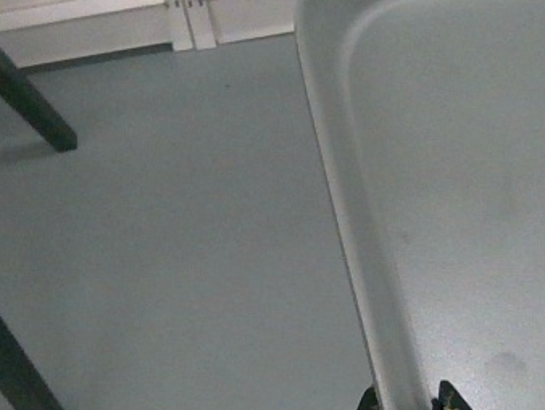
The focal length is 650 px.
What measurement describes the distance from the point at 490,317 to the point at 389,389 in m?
0.024

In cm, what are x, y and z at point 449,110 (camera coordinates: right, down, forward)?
(3.4, -1.8, 12.6)

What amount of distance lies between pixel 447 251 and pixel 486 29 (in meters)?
0.055

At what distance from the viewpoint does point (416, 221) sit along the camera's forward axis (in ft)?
0.369

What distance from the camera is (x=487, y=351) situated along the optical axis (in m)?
0.099

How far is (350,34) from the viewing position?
0.137 m

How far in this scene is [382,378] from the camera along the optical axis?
89 mm

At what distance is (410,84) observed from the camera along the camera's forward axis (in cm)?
13.0

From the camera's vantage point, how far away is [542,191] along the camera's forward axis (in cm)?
11.3

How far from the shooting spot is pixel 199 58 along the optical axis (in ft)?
4.378

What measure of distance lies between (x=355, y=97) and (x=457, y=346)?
53mm

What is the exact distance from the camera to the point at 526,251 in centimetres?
10.7

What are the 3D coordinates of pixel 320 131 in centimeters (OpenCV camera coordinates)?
(0.9, -1.4, 12.4)

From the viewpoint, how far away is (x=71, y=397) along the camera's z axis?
0.968m

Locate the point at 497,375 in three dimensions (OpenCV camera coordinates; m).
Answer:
(0.035, 0.027, 0.098)
